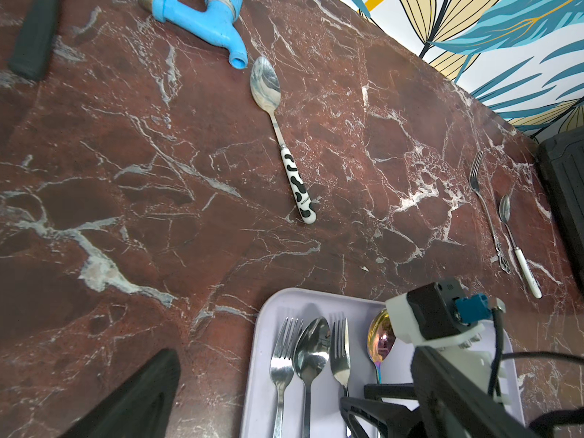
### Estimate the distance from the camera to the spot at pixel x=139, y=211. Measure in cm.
20.3 centimeters

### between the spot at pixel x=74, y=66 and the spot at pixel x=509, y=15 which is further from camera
The spot at pixel x=509, y=15

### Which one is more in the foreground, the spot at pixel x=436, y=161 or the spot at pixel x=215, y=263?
The spot at pixel x=215, y=263

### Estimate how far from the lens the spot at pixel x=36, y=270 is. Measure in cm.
16.8 centimeters

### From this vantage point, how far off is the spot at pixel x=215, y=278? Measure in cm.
21.5 centimeters

